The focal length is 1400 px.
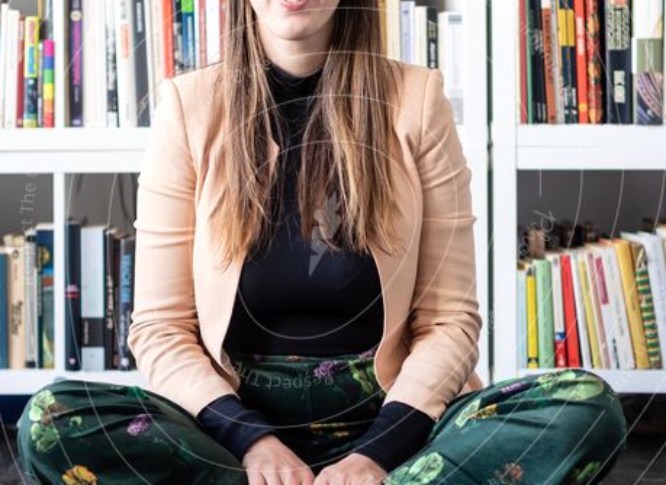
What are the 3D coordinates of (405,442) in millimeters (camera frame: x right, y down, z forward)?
(72, 197, 1384)

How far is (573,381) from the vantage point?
1.34 m

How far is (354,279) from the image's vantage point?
1444 millimetres

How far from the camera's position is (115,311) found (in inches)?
87.3

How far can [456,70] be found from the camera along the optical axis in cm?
220

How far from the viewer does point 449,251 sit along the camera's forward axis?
1460 millimetres

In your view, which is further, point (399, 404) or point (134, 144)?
point (134, 144)

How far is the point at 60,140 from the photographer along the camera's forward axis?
7.11ft

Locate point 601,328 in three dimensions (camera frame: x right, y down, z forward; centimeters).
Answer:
(42, 14, 220)

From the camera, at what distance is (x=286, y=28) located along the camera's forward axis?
1.45 metres

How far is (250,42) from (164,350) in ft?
1.10

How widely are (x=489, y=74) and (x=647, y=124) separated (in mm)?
255

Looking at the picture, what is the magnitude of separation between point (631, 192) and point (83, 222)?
966 millimetres

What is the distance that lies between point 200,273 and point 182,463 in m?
0.21

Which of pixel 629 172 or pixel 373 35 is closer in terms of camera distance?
pixel 373 35

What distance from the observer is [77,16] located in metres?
2.19

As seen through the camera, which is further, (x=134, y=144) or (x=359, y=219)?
(x=134, y=144)

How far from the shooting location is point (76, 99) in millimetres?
2192

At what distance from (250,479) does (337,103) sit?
40 centimetres

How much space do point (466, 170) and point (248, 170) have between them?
0.24m

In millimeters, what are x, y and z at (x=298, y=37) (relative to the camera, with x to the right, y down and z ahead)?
(-36, -214, 1464)
